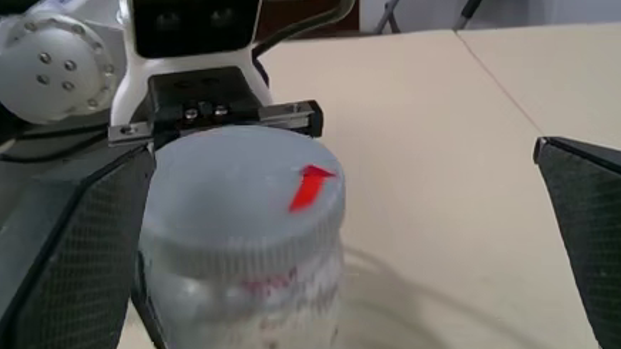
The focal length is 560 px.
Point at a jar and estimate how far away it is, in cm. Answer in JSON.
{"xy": [245, 207], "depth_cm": 11.6}
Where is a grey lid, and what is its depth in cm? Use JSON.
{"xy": [220, 221], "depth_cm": 11.3}
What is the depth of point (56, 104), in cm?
28.4
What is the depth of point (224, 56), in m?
0.207
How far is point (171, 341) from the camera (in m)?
0.127
